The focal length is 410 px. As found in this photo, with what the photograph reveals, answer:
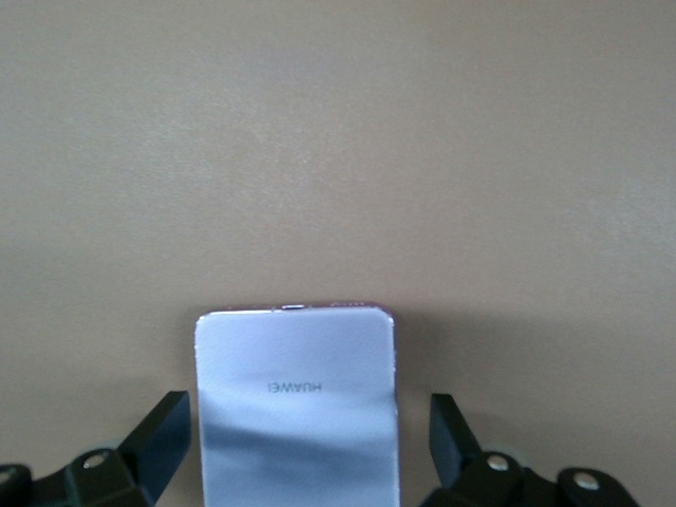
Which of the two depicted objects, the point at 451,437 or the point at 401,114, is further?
the point at 401,114

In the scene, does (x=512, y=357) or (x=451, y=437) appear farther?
(x=512, y=357)

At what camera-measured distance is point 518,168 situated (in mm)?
170

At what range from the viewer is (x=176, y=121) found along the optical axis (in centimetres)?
16.6

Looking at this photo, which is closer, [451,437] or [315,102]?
[451,437]

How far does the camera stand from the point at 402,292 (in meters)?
0.17

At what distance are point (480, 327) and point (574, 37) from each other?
12.8 centimetres

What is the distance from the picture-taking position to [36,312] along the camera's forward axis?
0.17 m

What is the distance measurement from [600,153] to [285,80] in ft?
0.44

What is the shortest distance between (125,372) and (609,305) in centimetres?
20.4

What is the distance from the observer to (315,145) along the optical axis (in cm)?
16.8

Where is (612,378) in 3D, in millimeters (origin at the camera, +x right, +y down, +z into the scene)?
(115, 52, 172)

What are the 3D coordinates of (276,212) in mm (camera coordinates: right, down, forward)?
(-26, -17, 168)

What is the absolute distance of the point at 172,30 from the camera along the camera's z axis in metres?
0.17

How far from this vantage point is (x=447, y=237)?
0.17 meters

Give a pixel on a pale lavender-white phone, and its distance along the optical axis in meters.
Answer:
(296, 407), 0.150 meters

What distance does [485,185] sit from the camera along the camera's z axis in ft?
0.56

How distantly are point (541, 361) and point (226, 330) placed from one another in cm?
12.9
